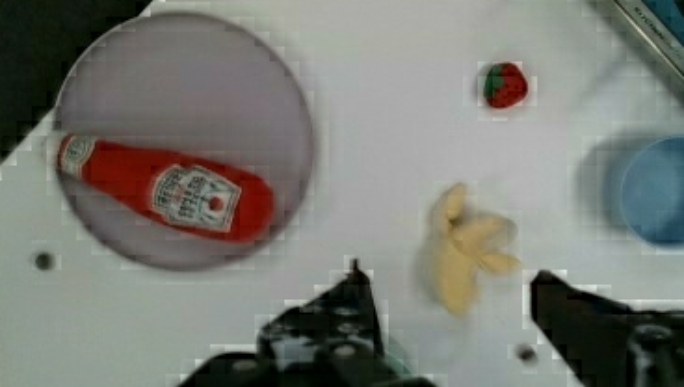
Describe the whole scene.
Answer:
A white tabletop is seen from above, with a red ketchup bottle lying on a greyish-purple plate at the left. A strawberry, a partly peeled banana and a blue round container are spread out to the right. Black gripper parts show along the bottom edge, and part of a box-like item is in the top right corner.
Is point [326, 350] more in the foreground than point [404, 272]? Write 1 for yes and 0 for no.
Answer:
1
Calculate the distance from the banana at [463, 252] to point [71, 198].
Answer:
38.8 centimeters
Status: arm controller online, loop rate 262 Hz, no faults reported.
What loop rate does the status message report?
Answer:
The reported loop rate is 262 Hz.
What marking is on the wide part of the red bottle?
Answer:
It has a pale label with dark lettering and a small red round shape on it.
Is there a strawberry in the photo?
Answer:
Yes, a small red strawberry with a green top is in view.
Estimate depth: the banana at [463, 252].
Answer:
The depth is 58.2 centimeters.
